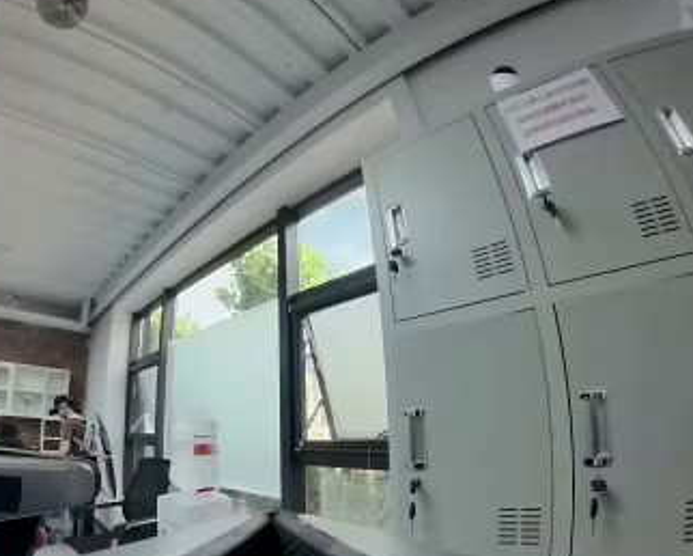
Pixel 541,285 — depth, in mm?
530 millimetres
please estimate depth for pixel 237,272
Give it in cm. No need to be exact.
238 centimetres
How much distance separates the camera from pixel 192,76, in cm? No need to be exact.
151 centimetres
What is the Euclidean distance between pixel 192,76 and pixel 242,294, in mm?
1422 millimetres
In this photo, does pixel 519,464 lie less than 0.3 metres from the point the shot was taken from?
nope
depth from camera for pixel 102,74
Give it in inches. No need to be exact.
52 inches
